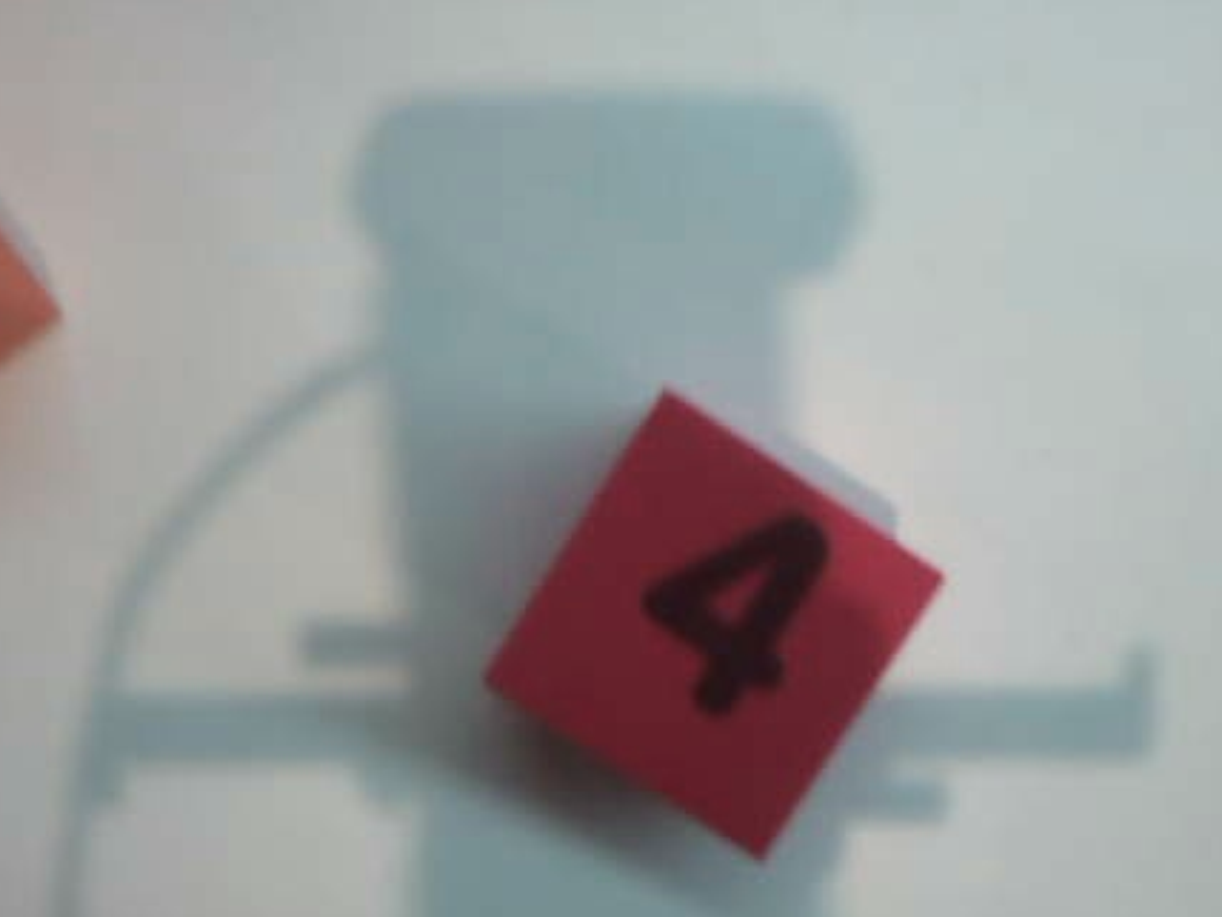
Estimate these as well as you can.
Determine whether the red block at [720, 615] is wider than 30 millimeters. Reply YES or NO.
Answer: YES
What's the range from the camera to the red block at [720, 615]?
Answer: roughly 191 millimeters
